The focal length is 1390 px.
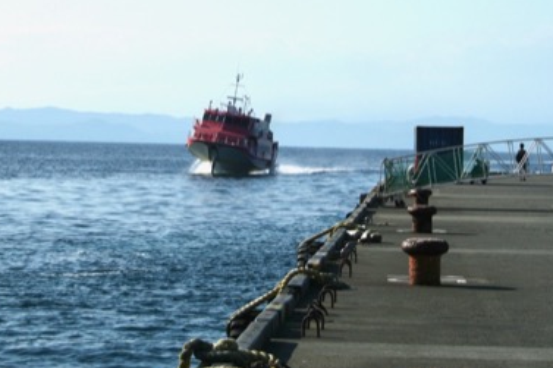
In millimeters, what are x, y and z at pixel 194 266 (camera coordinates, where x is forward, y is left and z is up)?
(31166, 1841, -1840)

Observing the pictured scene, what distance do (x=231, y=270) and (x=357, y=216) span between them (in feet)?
9.87

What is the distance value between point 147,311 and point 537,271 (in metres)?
6.65

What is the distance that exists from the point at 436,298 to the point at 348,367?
477 cm

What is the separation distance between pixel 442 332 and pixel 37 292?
13.6 m

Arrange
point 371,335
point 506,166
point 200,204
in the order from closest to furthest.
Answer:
point 371,335 → point 506,166 → point 200,204

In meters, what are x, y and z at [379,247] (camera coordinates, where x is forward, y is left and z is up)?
(23.58, -1.73, -1.06)

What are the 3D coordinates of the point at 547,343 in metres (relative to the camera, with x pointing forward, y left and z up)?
(13.27, -2.55, -1.50)

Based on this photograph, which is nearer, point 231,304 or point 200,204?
point 231,304

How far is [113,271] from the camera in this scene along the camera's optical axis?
2968cm

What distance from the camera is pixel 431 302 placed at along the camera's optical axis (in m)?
16.0

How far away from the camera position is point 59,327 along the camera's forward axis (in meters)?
21.2

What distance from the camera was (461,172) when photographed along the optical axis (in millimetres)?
44293

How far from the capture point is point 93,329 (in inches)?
831

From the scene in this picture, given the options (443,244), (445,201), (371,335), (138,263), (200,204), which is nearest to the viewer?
(371,335)

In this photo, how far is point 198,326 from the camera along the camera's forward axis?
21269mm

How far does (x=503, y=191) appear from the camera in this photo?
46.7 metres

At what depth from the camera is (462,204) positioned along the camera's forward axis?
37527 mm

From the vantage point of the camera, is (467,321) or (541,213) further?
(541,213)

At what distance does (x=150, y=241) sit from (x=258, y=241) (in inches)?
122

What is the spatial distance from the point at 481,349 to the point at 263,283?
14.5m

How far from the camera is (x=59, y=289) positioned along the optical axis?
26336mm

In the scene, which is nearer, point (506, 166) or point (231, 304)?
point (231, 304)
